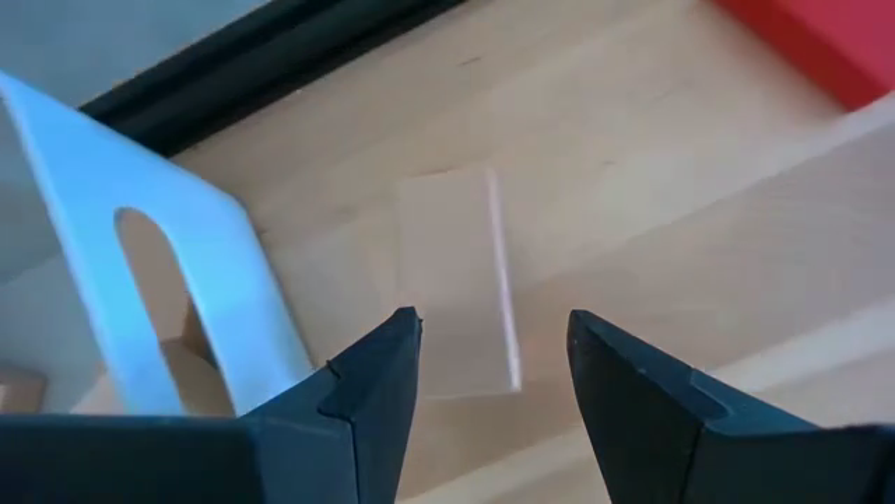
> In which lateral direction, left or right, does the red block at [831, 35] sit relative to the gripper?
right
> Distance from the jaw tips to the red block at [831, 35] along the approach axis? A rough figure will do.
around 5 cm
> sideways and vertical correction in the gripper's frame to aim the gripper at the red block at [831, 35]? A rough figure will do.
10 cm to the right / 7 cm up
